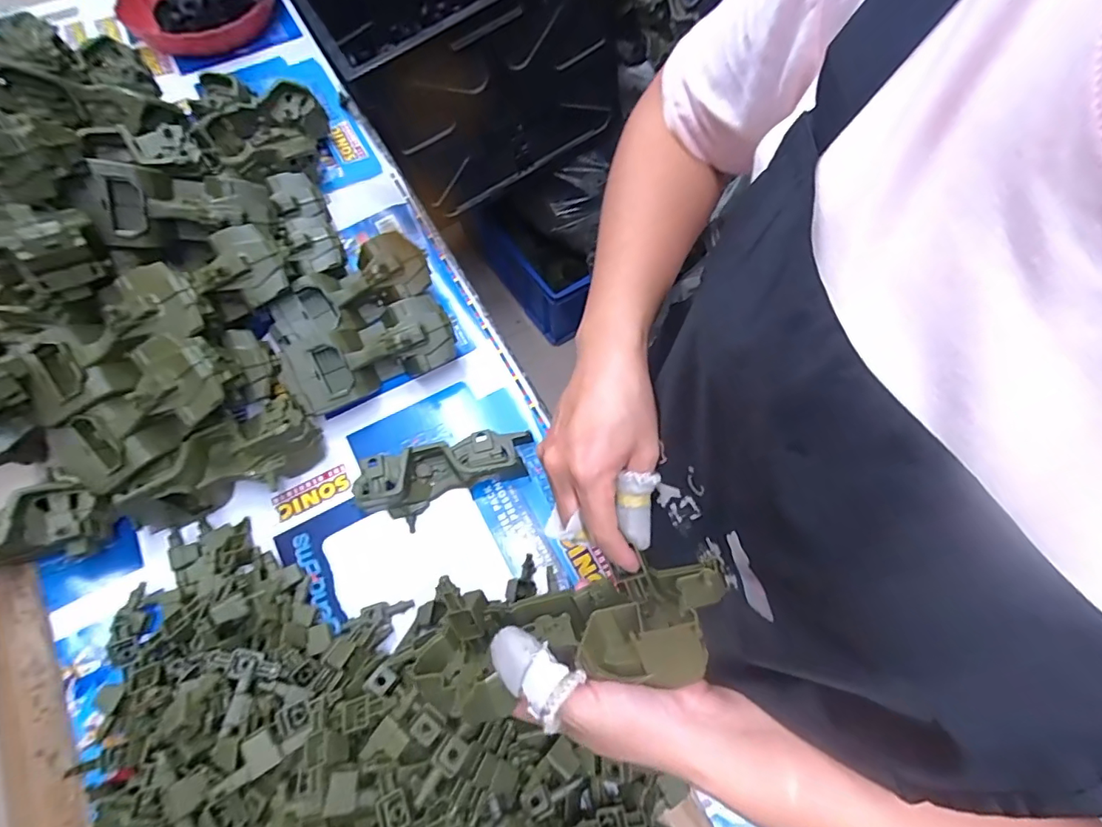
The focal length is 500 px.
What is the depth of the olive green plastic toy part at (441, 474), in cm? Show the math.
Edge pixels: (352, 490), (533, 441)
True size: about 19.4 cm
Size in pixels = sqrt((533 - 352)^2 + (490 - 441)^2) = 188 px
Distance = focal length * true size / size in pixels = 500 * 19.4 / 188 = 51.6 cm
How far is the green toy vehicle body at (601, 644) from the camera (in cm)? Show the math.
Edge pixels: (412, 666), (705, 644)
True size: about 17.1 cm
Size in pixels = sqrt((705 - 412)^2 + (666 - 644)^2) = 294 px
Distance = focal length * true size / size in pixels = 500 * 17.1 / 294 = 29.1 cm
